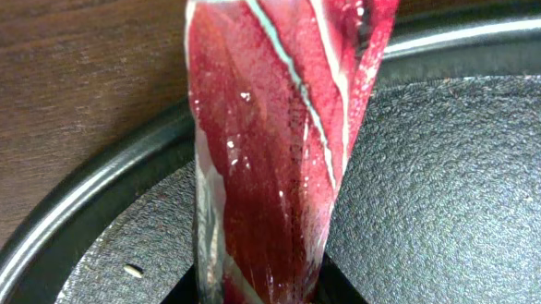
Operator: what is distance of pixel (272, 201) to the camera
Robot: Estimated at 2.5 inches.
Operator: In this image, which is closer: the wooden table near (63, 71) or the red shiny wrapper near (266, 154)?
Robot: I'd say the red shiny wrapper.
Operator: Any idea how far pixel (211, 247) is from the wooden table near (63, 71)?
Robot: approx 3.1 inches
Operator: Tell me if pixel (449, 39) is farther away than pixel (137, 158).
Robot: no
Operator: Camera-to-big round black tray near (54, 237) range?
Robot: 4.2 inches.
